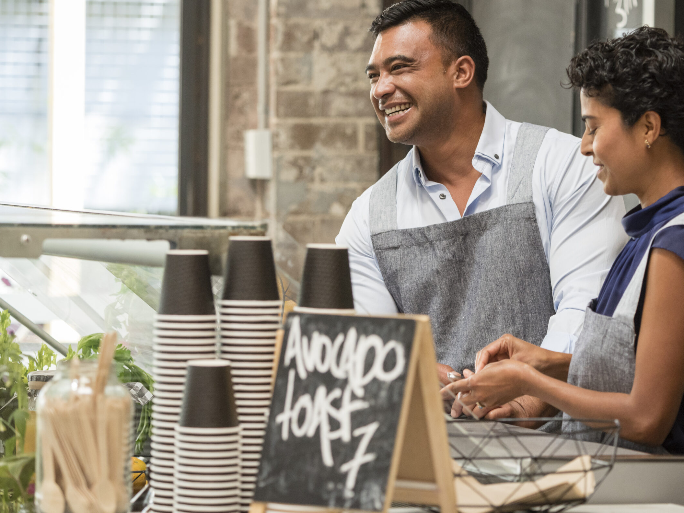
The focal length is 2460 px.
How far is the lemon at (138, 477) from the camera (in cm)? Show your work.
Endpoints: (135, 456), (136, 493)
Real size ≈ 5.3 cm
Size in pixels = √((136 − 135)² + (493 − 456)²) = 37 px
Distance from the camera = focal length × real size ÷ size in pixels = 2460 × 5.3 ÷ 37 = 352.4 cm
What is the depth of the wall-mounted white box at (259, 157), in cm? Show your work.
Endpoints: (257, 128), (258, 179)
Real size ≈ 15.9 cm
Size in pixels = √((258 − 257)² + (179 − 128)²) = 51 px
Distance from the camera = focal length × real size ÷ size in pixels = 2460 × 15.9 ÷ 51 = 766.9 cm
